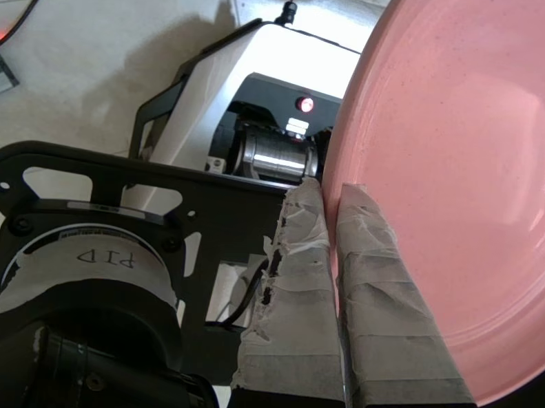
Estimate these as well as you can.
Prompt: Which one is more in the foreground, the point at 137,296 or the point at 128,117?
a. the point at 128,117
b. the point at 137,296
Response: b. the point at 137,296

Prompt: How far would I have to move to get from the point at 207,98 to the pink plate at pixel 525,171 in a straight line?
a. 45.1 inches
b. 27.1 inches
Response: b. 27.1 inches

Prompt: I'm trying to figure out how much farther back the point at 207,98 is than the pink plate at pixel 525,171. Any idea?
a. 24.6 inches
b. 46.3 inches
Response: a. 24.6 inches

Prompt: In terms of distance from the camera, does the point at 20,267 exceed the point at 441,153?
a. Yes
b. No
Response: a. Yes

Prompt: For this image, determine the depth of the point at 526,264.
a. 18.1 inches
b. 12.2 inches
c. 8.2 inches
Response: c. 8.2 inches

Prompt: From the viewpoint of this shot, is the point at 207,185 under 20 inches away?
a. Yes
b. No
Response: a. Yes

